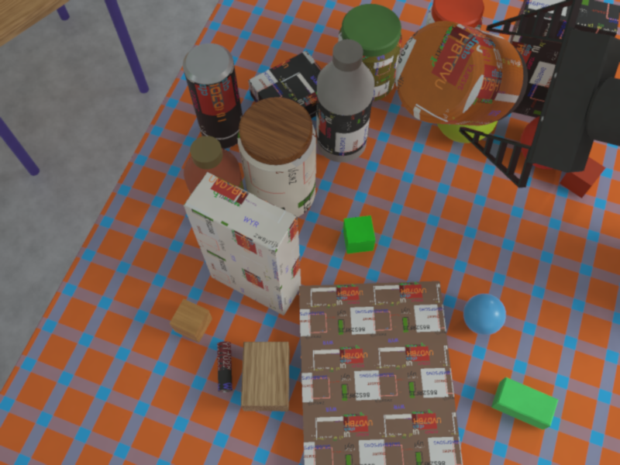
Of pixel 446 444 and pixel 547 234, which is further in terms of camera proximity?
pixel 547 234

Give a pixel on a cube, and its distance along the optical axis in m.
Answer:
[583, 178], 0.748 m

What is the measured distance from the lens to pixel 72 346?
0.70m

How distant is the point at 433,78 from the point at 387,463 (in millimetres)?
358

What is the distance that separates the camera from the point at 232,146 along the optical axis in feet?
2.62

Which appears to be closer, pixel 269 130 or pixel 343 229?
pixel 269 130

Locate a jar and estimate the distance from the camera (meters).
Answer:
(375,43), 0.741 meters

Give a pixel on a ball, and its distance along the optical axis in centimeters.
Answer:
[484,314], 67.2 centimeters

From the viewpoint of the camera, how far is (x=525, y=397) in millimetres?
652

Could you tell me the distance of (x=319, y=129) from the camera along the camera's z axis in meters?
0.76

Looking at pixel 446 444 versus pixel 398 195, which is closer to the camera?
pixel 446 444

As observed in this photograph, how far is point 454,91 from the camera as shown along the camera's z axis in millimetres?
528

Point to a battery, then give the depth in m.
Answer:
[224, 366], 0.678 m

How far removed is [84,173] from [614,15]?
4.744ft

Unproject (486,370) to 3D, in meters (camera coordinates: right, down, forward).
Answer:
(0.183, 0.143, 0.690)

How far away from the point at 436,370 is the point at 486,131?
0.926 ft

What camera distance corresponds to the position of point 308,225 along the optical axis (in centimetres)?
76.0

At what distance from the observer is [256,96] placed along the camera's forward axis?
2.668ft

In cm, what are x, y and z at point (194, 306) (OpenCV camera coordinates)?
(-11.9, 7.7, 68.9)

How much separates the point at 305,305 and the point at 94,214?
1191 millimetres

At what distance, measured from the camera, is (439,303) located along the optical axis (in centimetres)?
69.9
